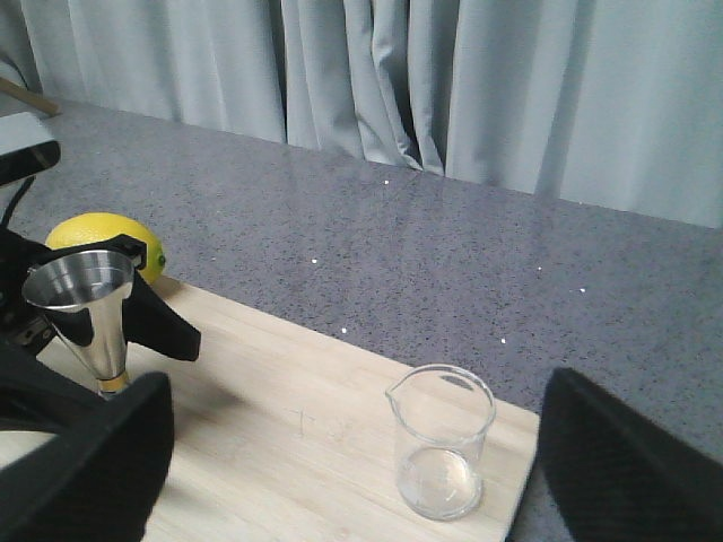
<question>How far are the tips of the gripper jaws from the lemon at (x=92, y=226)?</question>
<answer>35.3cm</answer>
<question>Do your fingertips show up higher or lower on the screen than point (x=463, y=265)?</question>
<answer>lower</answer>
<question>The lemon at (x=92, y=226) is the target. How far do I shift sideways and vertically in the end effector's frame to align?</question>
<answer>left by 19.4cm / down by 4.8cm</answer>
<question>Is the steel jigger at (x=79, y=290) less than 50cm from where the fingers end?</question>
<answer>yes</answer>
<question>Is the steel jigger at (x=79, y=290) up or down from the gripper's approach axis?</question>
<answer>down</answer>
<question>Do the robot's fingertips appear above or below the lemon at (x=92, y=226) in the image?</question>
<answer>below</answer>
